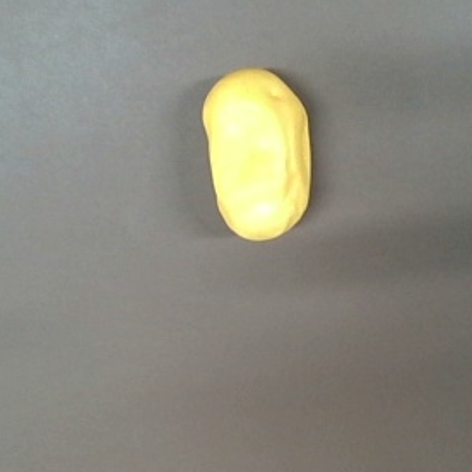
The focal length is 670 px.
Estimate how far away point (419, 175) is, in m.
0.401
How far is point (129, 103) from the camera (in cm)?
38.6
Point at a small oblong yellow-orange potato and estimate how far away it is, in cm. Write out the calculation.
Pixel: (253, 117)
Opposite edges: (247, 69), (273, 236)
Size in the image = sqrt((273 - 247)**2 + (236 - 69)**2) = 169 px
Real size ~ 8.8 cm
Depth = focal length * real size / size in the image = 670 * 8.8 / 169 = 34.9 cm
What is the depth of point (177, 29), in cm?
37.3
